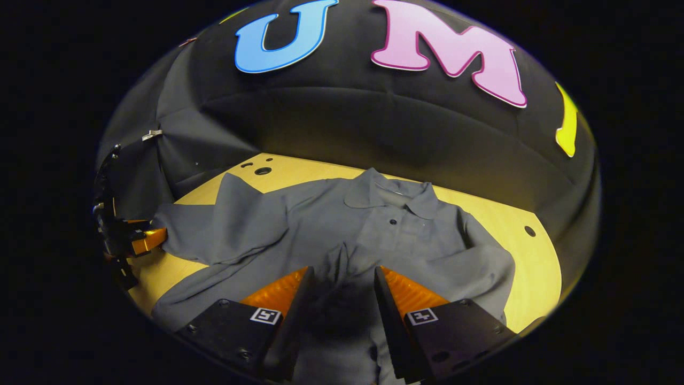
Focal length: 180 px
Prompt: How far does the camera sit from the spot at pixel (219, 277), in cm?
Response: 17.5 cm.

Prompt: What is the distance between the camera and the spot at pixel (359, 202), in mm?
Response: 360 mm.

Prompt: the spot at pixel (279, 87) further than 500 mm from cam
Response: No.

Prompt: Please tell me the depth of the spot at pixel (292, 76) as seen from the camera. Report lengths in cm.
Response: 30.8 cm.

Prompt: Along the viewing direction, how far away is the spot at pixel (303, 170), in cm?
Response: 47.2 cm.

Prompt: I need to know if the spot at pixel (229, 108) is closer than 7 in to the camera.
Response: No.

